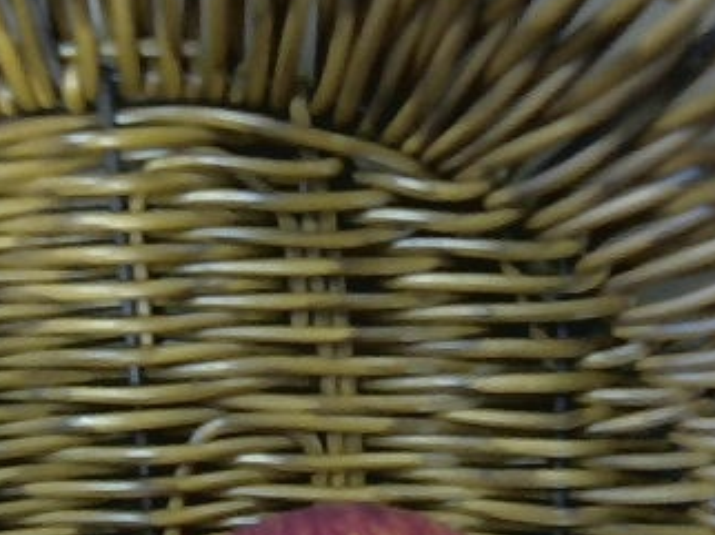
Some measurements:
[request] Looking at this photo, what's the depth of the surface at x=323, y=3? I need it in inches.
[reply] 5.8 in.
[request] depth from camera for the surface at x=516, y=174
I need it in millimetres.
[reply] 165 mm.
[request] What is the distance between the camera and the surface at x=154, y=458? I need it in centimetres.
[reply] 17.1 cm.
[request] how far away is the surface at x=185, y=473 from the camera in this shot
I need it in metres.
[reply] 0.173 m.
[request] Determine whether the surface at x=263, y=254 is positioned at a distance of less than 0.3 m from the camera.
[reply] Yes.
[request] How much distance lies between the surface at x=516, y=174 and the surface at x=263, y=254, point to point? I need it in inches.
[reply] 1.6 in.
